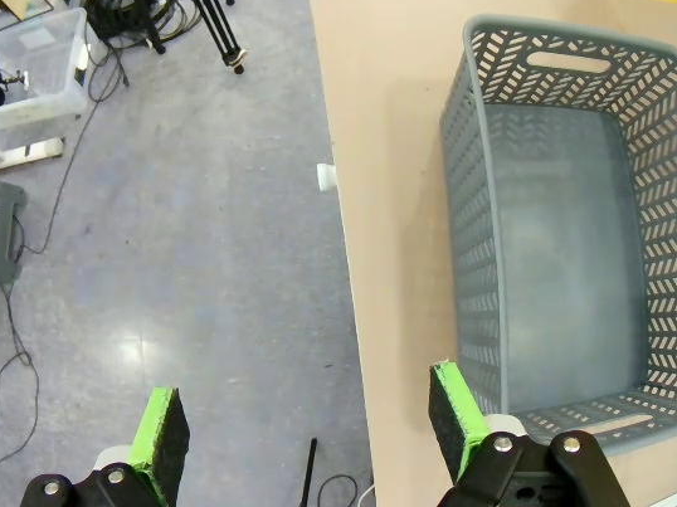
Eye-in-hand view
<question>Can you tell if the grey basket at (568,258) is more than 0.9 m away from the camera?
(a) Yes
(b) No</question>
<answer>b</answer>
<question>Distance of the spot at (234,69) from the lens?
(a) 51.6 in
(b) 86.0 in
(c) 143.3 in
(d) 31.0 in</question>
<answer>a</answer>
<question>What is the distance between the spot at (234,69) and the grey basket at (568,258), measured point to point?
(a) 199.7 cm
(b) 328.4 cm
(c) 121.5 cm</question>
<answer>c</answer>
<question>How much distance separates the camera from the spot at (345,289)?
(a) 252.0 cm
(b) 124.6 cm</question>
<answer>b</answer>
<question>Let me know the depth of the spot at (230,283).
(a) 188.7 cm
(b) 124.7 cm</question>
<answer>b</answer>
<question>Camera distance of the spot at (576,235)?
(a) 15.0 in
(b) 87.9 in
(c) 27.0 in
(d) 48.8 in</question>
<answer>a</answer>
